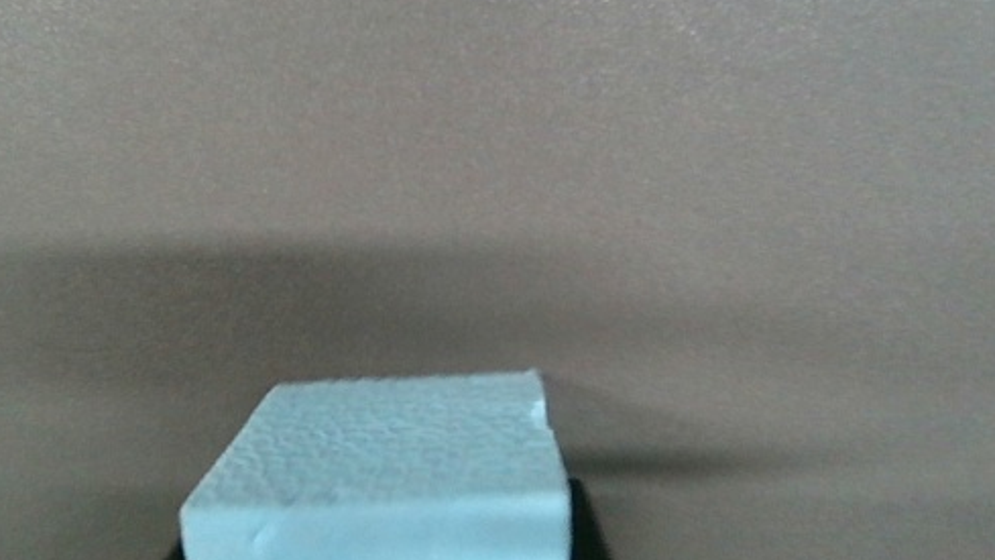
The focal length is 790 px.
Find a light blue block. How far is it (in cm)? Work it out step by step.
Position in the image: (377, 530)
Opposite edges: (186, 553), (568, 553)
Size in the image = 568 - 186 = 382 px
Actual size ~ 5.5 cm
Distance from the camera = focal length * actual size / size in the image = 790 * 5.5 / 382 = 11.4 cm
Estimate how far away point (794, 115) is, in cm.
15.4
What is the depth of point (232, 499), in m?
0.114
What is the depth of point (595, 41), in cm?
15.5
